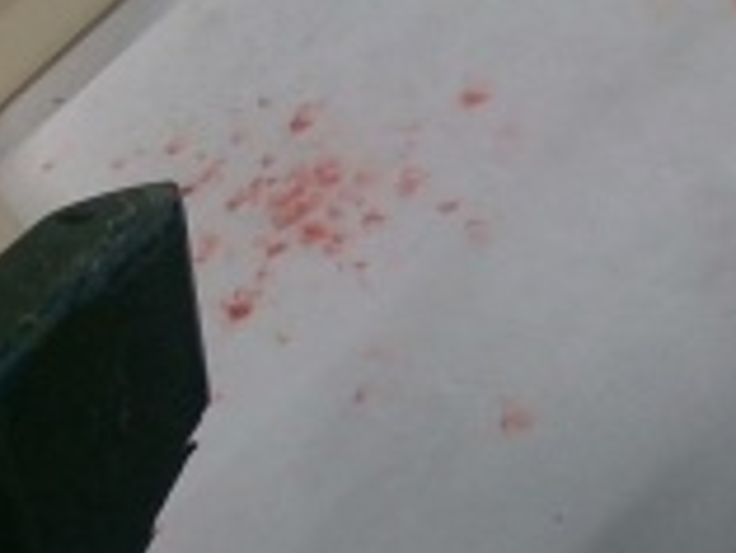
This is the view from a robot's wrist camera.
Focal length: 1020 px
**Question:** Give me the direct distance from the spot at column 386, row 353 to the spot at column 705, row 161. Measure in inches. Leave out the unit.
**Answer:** 2

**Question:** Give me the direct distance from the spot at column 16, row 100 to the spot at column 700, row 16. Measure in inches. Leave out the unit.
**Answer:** 6

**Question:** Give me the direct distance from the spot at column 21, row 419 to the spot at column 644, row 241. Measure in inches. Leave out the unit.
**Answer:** 4

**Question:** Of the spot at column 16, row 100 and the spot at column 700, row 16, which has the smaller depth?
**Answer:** spot at column 700, row 16

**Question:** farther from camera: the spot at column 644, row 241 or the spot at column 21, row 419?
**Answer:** spot at column 644, row 241

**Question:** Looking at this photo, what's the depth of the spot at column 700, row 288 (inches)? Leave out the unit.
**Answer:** 5

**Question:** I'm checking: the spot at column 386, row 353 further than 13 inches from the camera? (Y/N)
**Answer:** N

